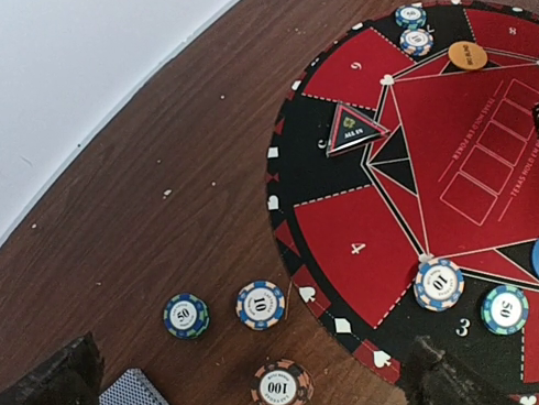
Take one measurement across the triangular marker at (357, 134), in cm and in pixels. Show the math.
Physical size ~ 4.8 cm
Edge pixels: (331, 128), (376, 139)
Size in the image = sqrt((376 - 331)**2 + (139 - 128)**2) = 46 px
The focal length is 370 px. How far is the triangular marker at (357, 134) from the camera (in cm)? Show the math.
Distance = focal length * physical size / size in the image = 370 * 4.8 / 46 = 38.6 cm
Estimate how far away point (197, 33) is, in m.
0.55
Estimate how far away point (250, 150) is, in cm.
39.9
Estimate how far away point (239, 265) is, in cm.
33.5
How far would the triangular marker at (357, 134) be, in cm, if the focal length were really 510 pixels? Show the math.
Distance = focal length * physical size / size in the image = 510 * 4.8 / 46 = 53.2 cm
